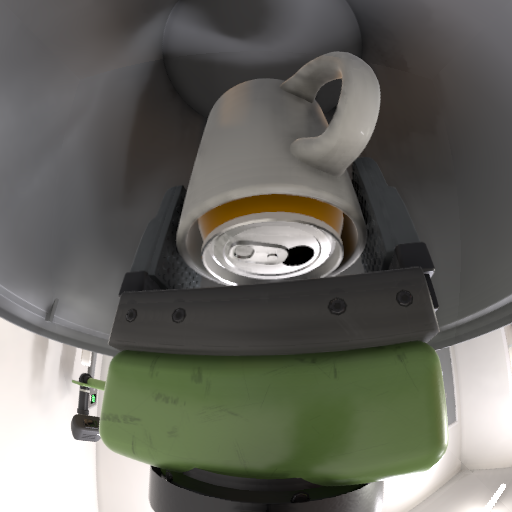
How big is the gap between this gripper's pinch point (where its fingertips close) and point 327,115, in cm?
20.2

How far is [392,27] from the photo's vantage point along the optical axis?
0.388 feet

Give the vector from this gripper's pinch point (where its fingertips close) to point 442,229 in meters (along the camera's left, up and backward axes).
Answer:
(-0.116, -0.011, -0.014)

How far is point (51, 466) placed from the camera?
16.91 inches

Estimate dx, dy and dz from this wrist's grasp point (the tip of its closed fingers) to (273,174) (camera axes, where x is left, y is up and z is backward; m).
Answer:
(0.002, -0.004, 0.050)

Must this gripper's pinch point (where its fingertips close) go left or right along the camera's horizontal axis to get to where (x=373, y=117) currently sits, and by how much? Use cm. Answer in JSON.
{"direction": "right", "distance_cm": 2.8}

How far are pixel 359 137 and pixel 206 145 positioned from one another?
0.215ft

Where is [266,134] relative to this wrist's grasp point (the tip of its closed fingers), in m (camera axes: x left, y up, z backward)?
(0.004, 0.016, 0.039)

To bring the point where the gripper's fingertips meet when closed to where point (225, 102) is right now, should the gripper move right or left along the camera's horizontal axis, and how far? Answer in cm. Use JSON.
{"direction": "left", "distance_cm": 2.4}

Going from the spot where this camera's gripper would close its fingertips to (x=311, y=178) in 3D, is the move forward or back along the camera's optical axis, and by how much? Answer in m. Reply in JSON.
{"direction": "back", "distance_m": 0.049}

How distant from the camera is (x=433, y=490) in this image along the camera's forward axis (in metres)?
1.788

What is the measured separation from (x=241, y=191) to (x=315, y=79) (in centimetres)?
7.4

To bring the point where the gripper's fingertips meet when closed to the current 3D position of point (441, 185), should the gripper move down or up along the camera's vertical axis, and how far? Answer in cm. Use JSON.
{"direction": "up", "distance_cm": 1.9}

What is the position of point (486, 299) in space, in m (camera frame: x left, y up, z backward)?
(-0.132, -0.025, -0.107)

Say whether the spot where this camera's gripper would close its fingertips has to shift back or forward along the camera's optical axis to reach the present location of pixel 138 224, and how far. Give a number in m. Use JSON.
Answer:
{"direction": "forward", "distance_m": 0.061}

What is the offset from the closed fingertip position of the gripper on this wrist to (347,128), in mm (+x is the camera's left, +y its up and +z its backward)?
(-19, 9, 61)

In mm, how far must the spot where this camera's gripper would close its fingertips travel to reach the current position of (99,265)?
123

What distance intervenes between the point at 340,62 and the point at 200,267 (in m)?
0.105

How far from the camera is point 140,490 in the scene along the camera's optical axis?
1082 millimetres

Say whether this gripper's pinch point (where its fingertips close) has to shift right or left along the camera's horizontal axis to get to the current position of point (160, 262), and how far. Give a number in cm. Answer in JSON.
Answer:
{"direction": "left", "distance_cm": 4.5}
